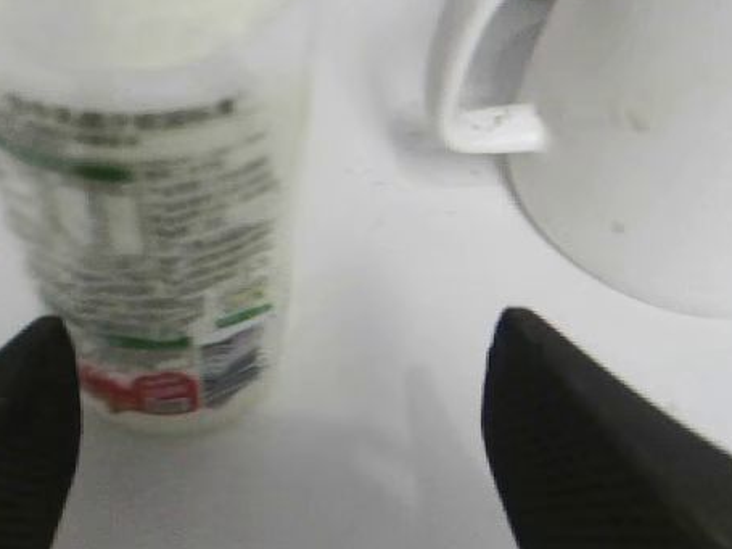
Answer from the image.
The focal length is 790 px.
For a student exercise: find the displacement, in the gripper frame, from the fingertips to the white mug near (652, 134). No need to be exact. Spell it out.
right: eight centimetres, up: two centimetres and forward: six centimetres
